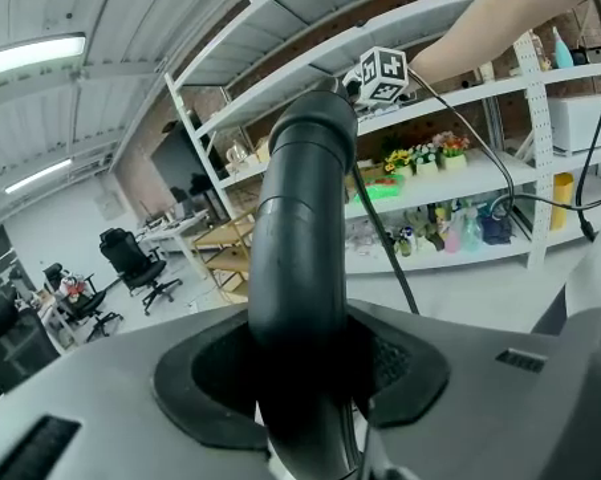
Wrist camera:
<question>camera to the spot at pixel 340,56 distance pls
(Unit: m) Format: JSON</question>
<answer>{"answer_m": 0.84}</answer>
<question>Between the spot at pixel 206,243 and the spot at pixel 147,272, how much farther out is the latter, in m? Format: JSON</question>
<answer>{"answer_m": 0.74}</answer>
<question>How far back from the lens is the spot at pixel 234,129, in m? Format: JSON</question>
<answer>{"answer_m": 1.77}</answer>
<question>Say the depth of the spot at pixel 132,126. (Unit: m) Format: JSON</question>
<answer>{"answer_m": 2.33}</answer>
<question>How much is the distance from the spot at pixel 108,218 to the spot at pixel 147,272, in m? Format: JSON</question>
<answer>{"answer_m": 3.17}</answer>
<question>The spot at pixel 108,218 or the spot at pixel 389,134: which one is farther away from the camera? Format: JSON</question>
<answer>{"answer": "spot at pixel 108,218"}</answer>
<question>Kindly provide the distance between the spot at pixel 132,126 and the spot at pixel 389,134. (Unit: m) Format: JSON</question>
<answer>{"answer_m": 3.70}</answer>
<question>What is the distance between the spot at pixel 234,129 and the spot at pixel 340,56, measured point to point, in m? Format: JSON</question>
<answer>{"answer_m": 1.31}</answer>
